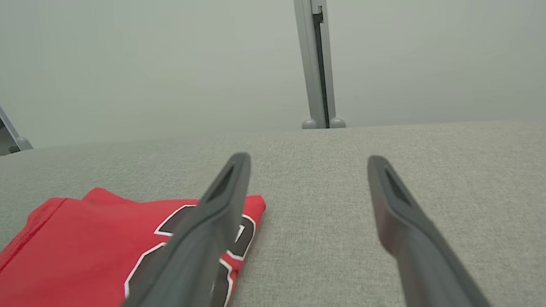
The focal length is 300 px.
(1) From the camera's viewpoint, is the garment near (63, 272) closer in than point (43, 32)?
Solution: Yes.
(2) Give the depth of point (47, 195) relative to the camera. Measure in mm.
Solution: 410 mm.
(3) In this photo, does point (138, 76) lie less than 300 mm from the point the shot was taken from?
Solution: No.
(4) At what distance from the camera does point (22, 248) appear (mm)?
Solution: 272 mm.
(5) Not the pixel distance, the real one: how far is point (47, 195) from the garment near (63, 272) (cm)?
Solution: 22 cm.
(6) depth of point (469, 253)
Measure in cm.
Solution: 21 cm.
